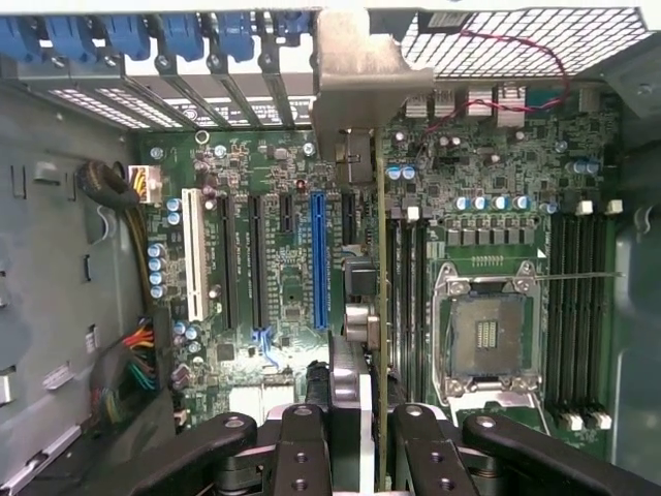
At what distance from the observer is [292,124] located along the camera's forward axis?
258 millimetres

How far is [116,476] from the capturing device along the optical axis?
77mm

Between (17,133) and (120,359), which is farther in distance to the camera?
(120,359)

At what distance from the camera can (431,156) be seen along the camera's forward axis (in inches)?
10.66

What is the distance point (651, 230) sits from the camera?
0.831 feet

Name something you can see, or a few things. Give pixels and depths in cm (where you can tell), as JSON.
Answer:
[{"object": "motherboard", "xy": [279, 289], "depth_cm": 27.7}, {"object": "empty processor socket", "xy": [494, 336], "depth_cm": 28.4}, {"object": "gpu", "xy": [381, 310]}]

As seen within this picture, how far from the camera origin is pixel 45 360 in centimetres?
18.2

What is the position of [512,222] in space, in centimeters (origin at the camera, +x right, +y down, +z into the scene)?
(12.5, -2.1, 27.6)

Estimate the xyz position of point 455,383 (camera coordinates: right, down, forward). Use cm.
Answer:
(8.8, 9.1, 28.2)

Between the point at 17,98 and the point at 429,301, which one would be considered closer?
the point at 17,98

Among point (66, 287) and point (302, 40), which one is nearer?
point (302, 40)

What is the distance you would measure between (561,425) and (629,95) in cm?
21.3

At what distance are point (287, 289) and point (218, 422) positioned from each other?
17.9 centimetres

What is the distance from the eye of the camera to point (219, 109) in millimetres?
218

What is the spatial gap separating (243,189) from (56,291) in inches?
4.85

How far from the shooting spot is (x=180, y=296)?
27.5 centimetres

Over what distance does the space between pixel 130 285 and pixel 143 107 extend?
11.4 centimetres

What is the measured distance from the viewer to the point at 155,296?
0.267 metres
